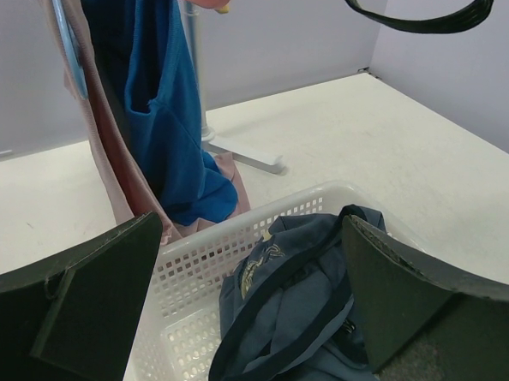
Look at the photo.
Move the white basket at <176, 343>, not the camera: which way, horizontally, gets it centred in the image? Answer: Right
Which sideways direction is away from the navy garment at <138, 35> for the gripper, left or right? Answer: Right
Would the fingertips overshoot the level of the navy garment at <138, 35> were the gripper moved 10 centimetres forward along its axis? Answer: No
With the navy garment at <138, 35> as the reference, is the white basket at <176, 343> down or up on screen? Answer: Down
